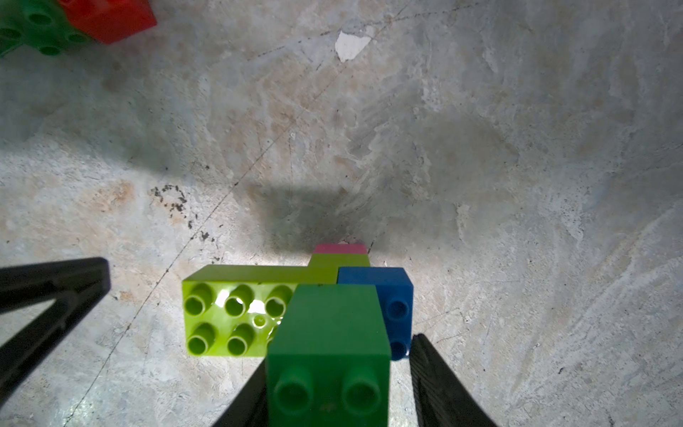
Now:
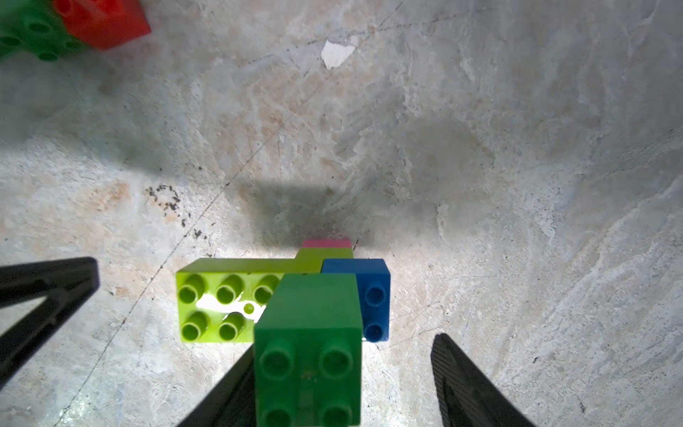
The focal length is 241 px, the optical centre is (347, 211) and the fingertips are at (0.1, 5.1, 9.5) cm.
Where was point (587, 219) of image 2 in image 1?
[618, 221]
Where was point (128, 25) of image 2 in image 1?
[133, 17]
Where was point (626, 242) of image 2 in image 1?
[660, 245]
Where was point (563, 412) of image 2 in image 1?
[590, 426]
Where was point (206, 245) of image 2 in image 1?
[214, 248]
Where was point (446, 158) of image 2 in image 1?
[467, 156]
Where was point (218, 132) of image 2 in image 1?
[226, 129]
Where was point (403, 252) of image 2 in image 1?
[420, 255]
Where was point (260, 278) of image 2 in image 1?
[271, 289]
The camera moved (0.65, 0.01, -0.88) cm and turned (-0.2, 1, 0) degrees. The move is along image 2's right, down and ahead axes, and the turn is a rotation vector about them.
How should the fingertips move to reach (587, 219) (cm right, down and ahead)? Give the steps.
Match in image 1: (618, 221)
Lens distortion: small
With the camera's turn undone = (618, 221) rotated by (0.2, -1, 0) degrees = (609, 220)
Shift in x = 609 − 587 = 22 px
Pixels from centre = 609 − 347 = 262 px
Depth = (focal length × move right − pixels from centre × move ahead) / shift = (241 × 0.65 − 262 × (-0.88)) / 22 = (156.65 − (-230.56)) / 22 = 387.21 / 22 = 17.6 cm
Right of the camera = (x − centre x) × depth / focal length = (587 − 347) × 17.6 / 241 = 17.5 cm
Down from the camera = (y − centre y) × depth / focal length = (219 − 211) × 17.6 / 241 = 0.6 cm
From the fingertips = (right, down, depth) − fingertips = (17.5, 0.6, 17.6) − (0.1, 5.1, 9.5) = (17.4, -4.5, 8.1) cm
Between the fingers? no
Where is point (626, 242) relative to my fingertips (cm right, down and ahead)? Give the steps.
Match in image 1: (660, 245)
Lens distortion: small
With the camera's turn undone = (660, 245) rotated by (0.2, -1, 0) degrees = (649, 243)
Shift in x = 649 − 626 = 23 px
Pixels from centre = 649 − 347 = 302 px
Depth = (focal length × move right − pixels from centre × move ahead) / shift = (241 × 0.65 − 302 × (-0.88)) / 23 = (156.65 − (-265.76)) / 23 = 422.41 / 23 = 18.4 cm
Right of the camera = (x − centre x) × depth / focal length = (626 − 347) × 18.4 / 241 = 21.3 cm
Down from the camera = (y − centre y) × depth / focal length = (242 − 211) × 18.4 / 241 = 2.4 cm
From the fingertips = (right, down, depth) − fingertips = (21.3, 2.4, 18.4) − (0.1, 5.1, 9.5) = (21.2, -2.7, 8.9) cm
Between the fingers? no
